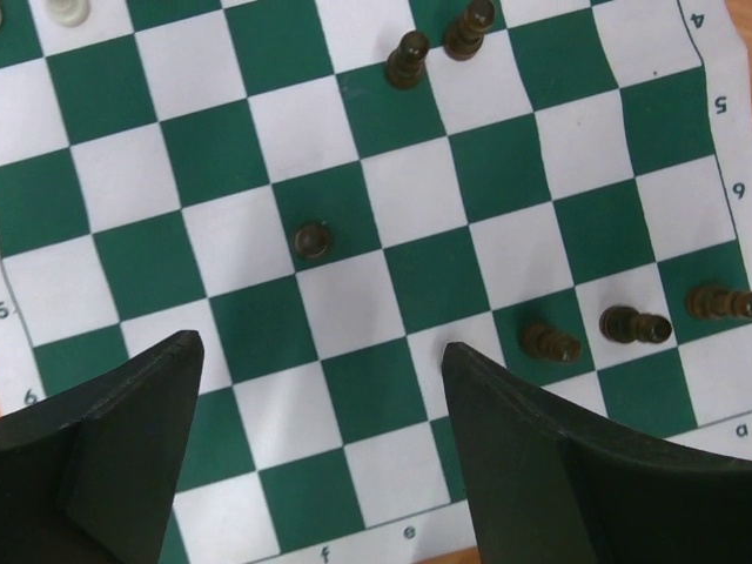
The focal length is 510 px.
The lateral offset of the dark brown pawn @ (x=717, y=302) from the gripper fingertips is 15.8 centimetres to the right.
The gap between the jaw tips and the board @ (x=536, y=190) is about 12.2 centimetres.
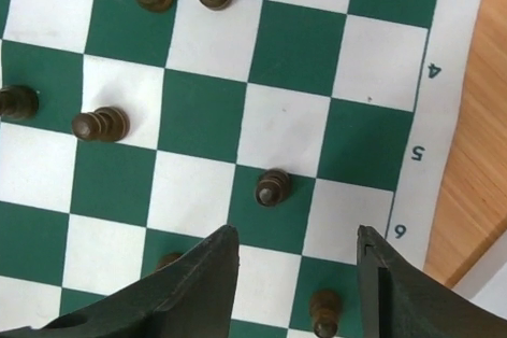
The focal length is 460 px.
The lateral offset of the dark brown pawn @ (x=10, y=102) from the gripper fingertips is 12.4 centimetres to the left.
The gap between the jaw tips and the board @ (x=301, y=82) is about 8.2 centimetres.
